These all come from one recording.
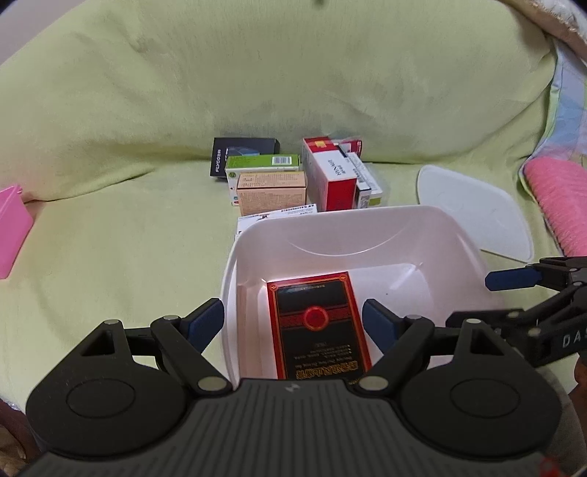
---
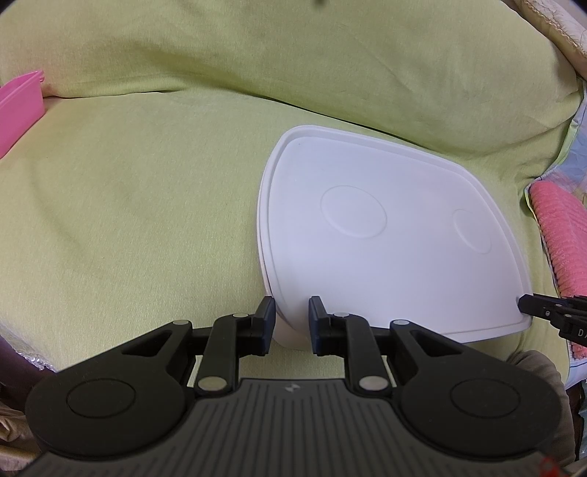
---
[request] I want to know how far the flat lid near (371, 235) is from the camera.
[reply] 201 millimetres.
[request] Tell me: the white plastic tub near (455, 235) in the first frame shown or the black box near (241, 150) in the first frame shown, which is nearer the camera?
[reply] The white plastic tub.
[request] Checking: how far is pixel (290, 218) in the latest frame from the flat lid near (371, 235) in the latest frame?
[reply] 62 millimetres.
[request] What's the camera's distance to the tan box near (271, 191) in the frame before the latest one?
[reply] 407 millimetres.
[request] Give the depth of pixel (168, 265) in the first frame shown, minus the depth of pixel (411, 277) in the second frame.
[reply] 234 millimetres.
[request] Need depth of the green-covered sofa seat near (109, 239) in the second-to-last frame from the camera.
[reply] 460 millimetres.
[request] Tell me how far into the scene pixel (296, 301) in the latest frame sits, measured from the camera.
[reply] 159 millimetres.
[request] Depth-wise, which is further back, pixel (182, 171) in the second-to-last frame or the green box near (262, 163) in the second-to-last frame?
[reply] Pixel (182, 171) in the second-to-last frame.
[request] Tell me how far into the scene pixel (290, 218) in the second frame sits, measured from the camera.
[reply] 194 millimetres.
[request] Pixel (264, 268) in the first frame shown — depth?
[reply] 350 millimetres.
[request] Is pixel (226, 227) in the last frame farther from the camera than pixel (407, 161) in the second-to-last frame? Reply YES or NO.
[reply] NO.
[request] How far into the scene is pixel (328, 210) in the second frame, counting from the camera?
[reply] 205 millimetres.
